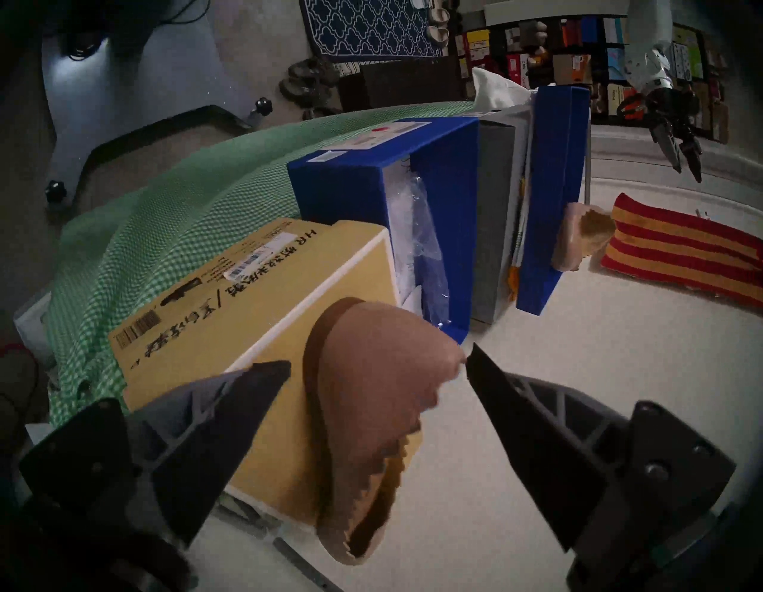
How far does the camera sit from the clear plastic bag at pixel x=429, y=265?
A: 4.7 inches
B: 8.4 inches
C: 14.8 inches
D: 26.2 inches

C: 14.8 inches

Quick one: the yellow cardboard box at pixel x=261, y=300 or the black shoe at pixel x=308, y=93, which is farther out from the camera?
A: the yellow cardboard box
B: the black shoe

B: the black shoe

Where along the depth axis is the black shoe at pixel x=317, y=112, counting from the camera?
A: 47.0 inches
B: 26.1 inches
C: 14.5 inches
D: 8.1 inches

A: 47.0 inches

